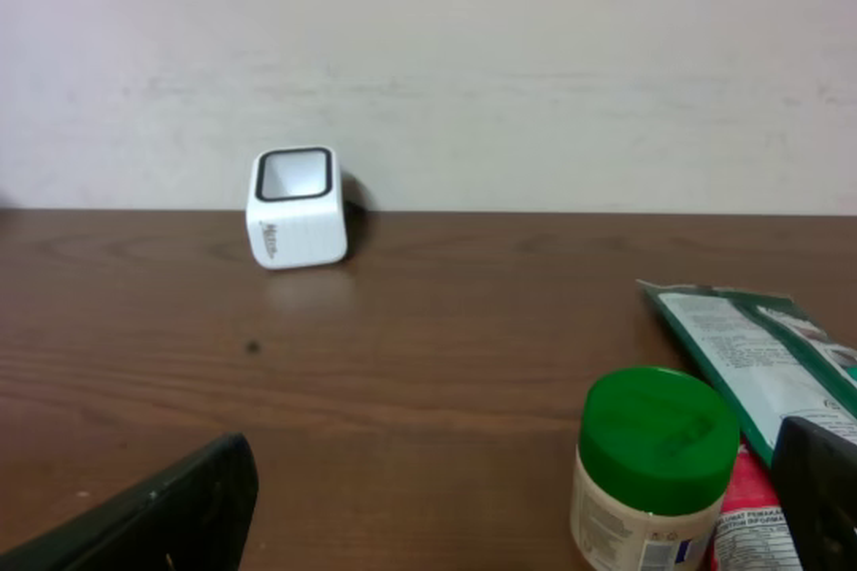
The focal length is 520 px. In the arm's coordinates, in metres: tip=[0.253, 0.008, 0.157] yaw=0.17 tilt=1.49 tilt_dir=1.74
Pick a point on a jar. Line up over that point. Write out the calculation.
Jar: pixel (657, 436)
Spot straight below the gripper: below the picture
Gap right in the picture ≈ 0.061 m
Gap up in the picture ≈ 0.087 m
Picture right, in the arm's axes = (cos(yaw), sin(yaw)) = (cos(0.17), sin(0.17)) = (0.986, 0.169)
Picture up, in the arm's axes = (-sin(yaw), cos(yaw)) = (-0.169, 0.986)
Move = gap right × picture right + gap up × picture up = 0.061 × (0.986, 0.169) + 0.087 × (-0.169, 0.986) = (0.045, 0.096) m
New position = tip + move = (0.253, 0.008) + (0.045, 0.096) = (0.298, 0.104) m
Length of the move = √(0.045² + 0.096²) = 0.106 m
Lined up before the move (within 0.02 m)? 0.106 ≥ 0.02, so no
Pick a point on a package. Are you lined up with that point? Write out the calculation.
Package: pixel (784, 373)
Spot straight below the gripper: below the picture
Gap right in the picture ≈ 0.159 m
Gap up in the picture ≈ 0.170 m
Picture right, in the arm's axes = (cos(yaw), sin(yaw)) = (cos(0.17), sin(0.17)) = (0.986, 0.169)
Picture up, in the arm's axes = (-sin(yaw), cos(yaw)) = (-0.169, 0.986)
Move = gap right × picture right + gap up × picture up = 0.159 × (0.986, 0.169) + 0.170 × (-0.169, 0.986) = (0.128, 0.194) m
New position = tip + move = (0.253, 0.008) + (0.128, 0.194) = (0.381, 0.202) m
Length of the move = √(0.128² + 0.194²) = 0.232 m
Lined up (within 0.02 m)? 0.232 ≥ 0.02, so no
